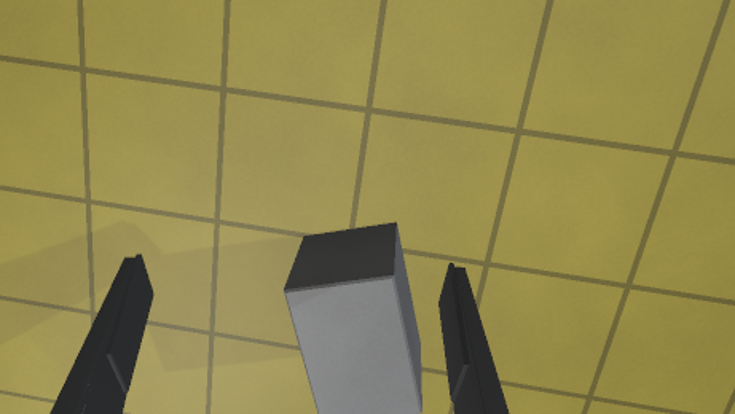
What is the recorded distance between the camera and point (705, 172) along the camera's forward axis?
17.5 cm

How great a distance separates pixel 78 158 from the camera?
0.19 m

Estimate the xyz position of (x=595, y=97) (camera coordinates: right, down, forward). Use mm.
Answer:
(61, -30, 169)

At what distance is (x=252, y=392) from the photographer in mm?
216

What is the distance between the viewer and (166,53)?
6.74 inches

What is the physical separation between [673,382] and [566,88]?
0.341 feet

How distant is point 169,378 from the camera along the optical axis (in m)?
0.22

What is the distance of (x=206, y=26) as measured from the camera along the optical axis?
16.8 centimetres

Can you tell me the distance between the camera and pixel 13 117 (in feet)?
0.60

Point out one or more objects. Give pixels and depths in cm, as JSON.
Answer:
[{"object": "block", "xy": [356, 324], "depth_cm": 16.1}]

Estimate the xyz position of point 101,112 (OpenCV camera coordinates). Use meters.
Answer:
(-0.080, -0.029, 0.179)

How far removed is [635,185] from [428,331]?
77 mm

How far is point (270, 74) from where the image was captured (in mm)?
172

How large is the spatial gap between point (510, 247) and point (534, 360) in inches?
1.65
